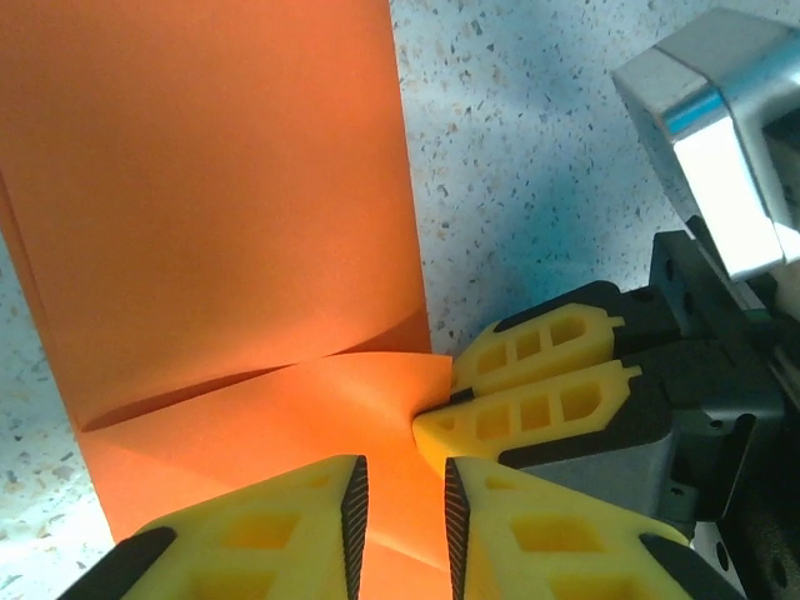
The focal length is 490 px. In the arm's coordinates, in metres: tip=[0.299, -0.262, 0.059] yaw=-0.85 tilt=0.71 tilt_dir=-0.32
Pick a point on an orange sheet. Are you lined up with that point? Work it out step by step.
Orange sheet: at (206, 209)
Spot straight below the gripper: (300, 405)
Offset right in the image ≈ -0.022 m
Offset up in the image ≈ 0.052 m
Image right, in the arm's axes = (cos(yaw), sin(yaw)) = (cos(-0.85), sin(-0.85)) = (0.660, -0.751)
Image up, in the arm's axes = (-sin(yaw), cos(yaw)) = (0.751, 0.660)
Move = offset right · image right + offset up · image up = -0.022 · (0.660, -0.751) + 0.052 · (0.751, 0.660) = (0.025, 0.051) m
Goal = tip + move = (0.299, -0.262) + (0.025, 0.051) = (0.324, -0.211) m
Length of the move = √(0.025² + 0.051²) = 0.057 m
Lined up (within 0.02 m)? 0.057 ≥ 0.02, so no
